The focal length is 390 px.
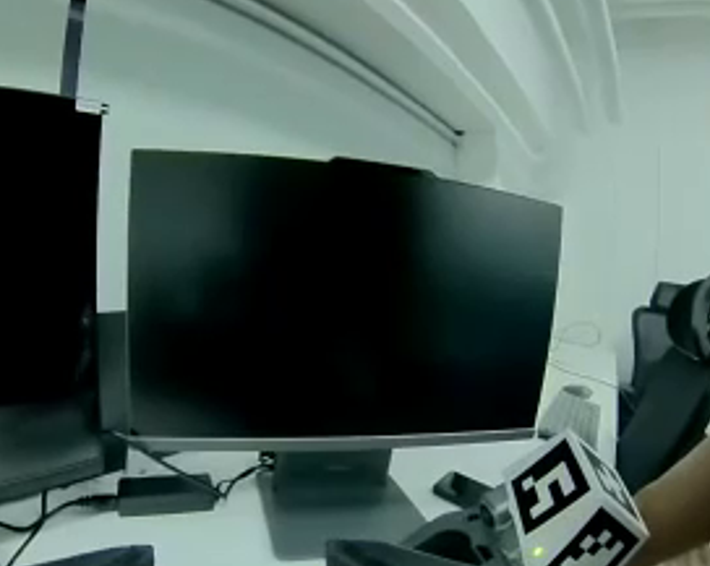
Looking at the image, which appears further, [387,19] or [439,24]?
[439,24]

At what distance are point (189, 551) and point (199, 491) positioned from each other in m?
0.091

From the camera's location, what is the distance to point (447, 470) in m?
0.640

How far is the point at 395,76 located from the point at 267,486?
1.429 meters

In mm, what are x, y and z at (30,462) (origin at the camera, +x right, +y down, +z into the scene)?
(-290, 160, 253)

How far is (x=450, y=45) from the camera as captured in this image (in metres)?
1.500

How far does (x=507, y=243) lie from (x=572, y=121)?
8.642 ft

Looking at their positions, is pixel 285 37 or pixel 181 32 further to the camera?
pixel 285 37

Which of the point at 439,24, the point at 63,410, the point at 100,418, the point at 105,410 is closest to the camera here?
the point at 63,410

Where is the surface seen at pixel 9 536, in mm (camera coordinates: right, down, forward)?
(-382, 285, 275)

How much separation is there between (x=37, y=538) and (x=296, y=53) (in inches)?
49.80

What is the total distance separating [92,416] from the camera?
307mm

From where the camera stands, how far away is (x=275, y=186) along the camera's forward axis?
0.403m

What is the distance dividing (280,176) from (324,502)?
16.54 inches

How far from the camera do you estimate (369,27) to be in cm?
112.7

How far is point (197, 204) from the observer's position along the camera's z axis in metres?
0.375

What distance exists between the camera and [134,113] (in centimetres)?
71.8

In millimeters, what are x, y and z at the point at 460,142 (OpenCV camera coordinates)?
(537, -701, 2014)

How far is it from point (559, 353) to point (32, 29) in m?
2.254

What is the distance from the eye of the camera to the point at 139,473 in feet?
1.523

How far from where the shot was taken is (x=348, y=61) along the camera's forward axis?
1.249 m

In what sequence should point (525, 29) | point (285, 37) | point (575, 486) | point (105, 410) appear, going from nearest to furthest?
point (575, 486) < point (105, 410) < point (285, 37) < point (525, 29)

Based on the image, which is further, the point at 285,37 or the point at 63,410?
the point at 285,37
